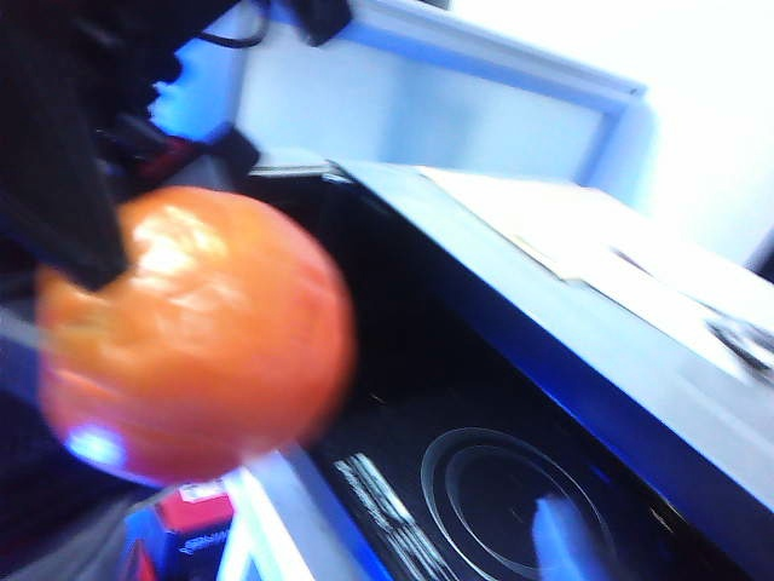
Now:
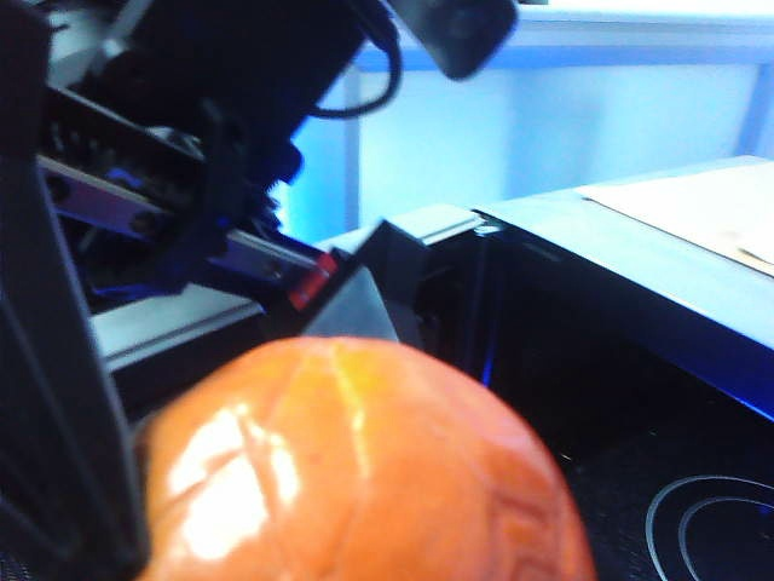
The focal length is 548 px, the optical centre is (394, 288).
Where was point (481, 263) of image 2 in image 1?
[326, 206]
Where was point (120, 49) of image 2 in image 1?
out of view
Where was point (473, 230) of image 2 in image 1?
[322, 175]
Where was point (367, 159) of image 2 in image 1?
[251, 99]
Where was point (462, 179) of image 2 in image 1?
[339, 143]
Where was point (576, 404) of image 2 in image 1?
[393, 356]
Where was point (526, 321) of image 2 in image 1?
[359, 269]
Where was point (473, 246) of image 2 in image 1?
[320, 189]
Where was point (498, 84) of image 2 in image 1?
[386, 65]
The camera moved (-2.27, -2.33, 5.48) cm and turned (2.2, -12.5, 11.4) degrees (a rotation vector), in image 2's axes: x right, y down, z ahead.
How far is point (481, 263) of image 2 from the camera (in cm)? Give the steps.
Match in image 1: (326, 206)
Lens distortion: small
Corrected for the turn = (326, 206) rotated by (-2.2, 12.5, -11.4) degrees = (433, 231)
Disparity in x = 433 - 481 = -48 px
Pixels from centre = 433 - 394 = 39 px
Depth = (focal length * move right - pixels from centre * move ahead) / disparity = (548 * (-2.27) - 39 * 5.48) / (-48) = (-1243.96 - 213.72) / (-48) = -1457.68 / (-48) = 30.4 cm
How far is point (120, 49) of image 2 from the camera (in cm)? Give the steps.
Match in image 1: out of view, so can't triangulate
Estimated depth: about 11.8 cm
